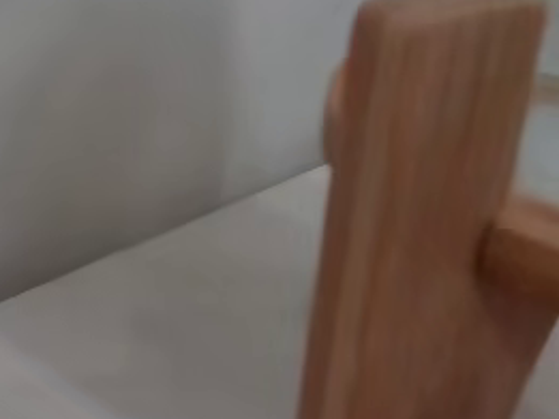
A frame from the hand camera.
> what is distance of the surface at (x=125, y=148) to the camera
42 cm.
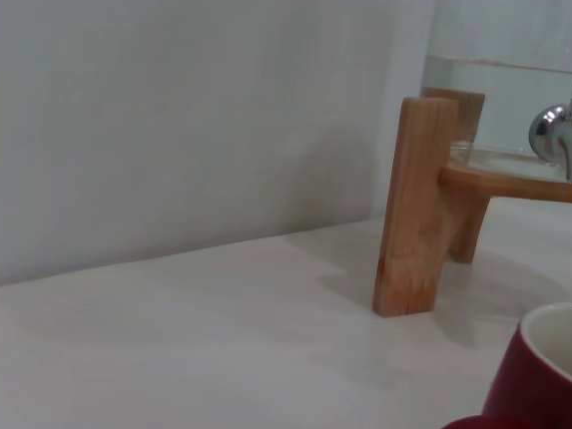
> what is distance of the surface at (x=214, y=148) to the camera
48 cm.
